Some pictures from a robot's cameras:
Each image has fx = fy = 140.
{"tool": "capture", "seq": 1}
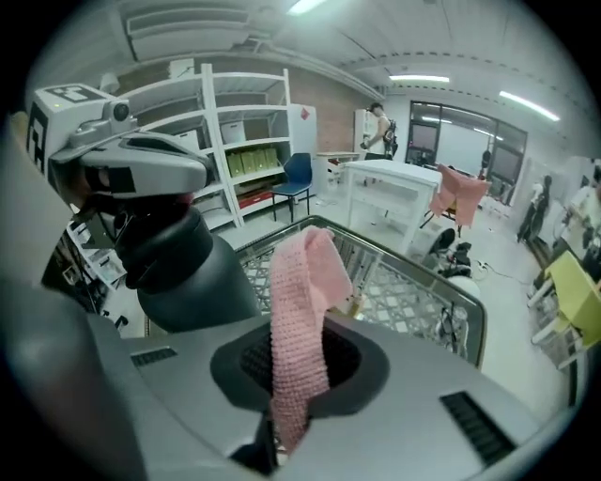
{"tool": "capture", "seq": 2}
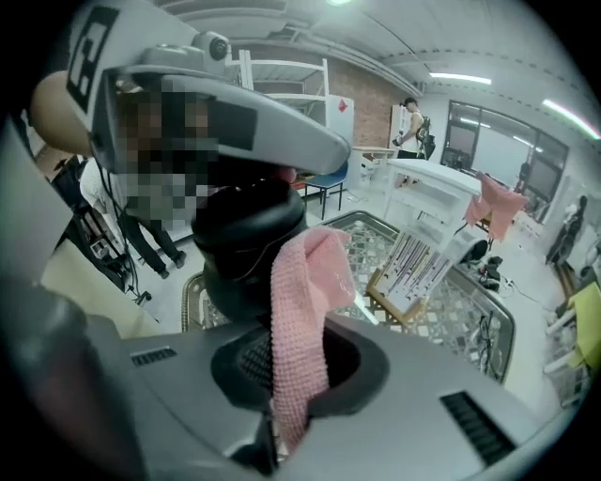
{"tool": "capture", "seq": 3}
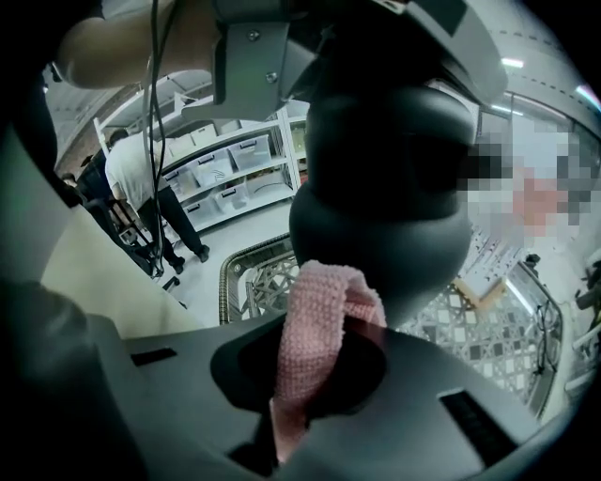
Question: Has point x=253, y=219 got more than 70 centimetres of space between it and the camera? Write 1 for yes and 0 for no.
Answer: 1

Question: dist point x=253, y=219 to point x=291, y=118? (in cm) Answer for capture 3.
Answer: 124 centimetres

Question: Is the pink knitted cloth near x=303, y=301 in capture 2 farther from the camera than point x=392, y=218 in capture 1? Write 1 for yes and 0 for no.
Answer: 0

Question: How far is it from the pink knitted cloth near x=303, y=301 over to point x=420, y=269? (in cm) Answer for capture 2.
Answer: 21 centimetres

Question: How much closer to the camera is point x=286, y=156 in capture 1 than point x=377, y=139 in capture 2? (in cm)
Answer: 85 centimetres

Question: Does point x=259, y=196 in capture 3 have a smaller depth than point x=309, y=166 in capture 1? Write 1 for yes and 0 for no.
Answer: 0

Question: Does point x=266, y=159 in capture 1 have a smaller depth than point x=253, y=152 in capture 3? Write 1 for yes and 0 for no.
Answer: 0

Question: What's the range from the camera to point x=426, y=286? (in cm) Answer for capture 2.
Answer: 17 centimetres

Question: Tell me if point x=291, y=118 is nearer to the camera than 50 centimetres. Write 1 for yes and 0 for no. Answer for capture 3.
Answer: 0

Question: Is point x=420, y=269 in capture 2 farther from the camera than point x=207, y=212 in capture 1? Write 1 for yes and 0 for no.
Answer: 0

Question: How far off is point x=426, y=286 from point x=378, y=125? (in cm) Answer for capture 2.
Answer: 394 centimetres

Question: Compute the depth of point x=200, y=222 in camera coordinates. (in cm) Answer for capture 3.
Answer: 150 centimetres

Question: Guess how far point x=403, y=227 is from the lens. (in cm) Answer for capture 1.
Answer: 162 centimetres

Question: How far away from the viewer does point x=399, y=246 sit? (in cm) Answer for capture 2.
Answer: 21 centimetres

